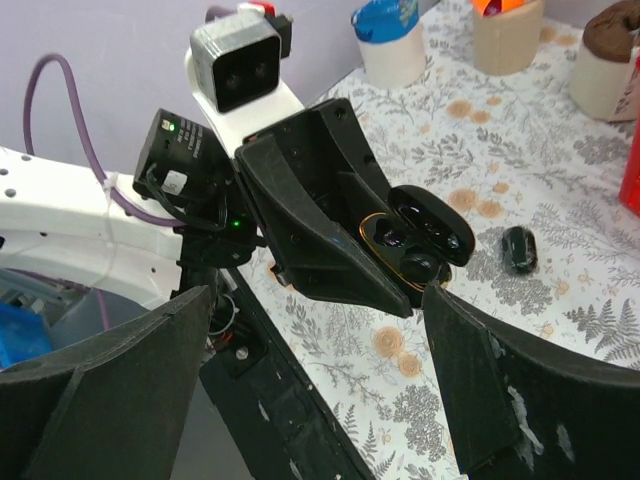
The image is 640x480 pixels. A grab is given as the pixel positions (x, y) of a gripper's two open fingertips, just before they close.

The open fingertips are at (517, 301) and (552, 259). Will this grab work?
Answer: No

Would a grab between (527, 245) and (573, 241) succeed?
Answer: No

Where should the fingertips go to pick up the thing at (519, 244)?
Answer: [[495, 254], [544, 251]]

